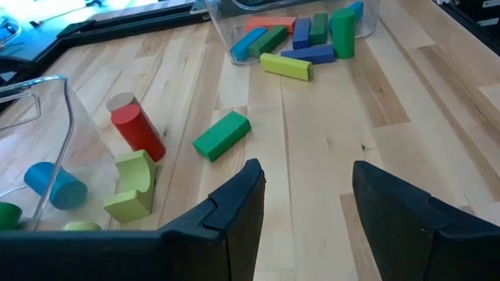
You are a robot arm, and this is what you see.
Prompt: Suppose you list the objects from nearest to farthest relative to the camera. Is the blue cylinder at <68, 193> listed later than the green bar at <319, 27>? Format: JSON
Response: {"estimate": "no"}

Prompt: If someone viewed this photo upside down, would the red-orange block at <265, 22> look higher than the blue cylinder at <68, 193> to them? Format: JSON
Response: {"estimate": "no"}

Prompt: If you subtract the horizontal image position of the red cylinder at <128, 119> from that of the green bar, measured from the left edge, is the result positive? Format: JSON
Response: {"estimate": "yes"}

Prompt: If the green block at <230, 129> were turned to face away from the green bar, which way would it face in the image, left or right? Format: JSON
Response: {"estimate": "left"}

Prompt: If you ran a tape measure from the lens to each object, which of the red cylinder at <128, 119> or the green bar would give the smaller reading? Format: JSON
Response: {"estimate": "the red cylinder"}

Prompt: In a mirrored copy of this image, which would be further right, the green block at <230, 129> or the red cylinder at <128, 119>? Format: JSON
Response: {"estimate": "the red cylinder"}

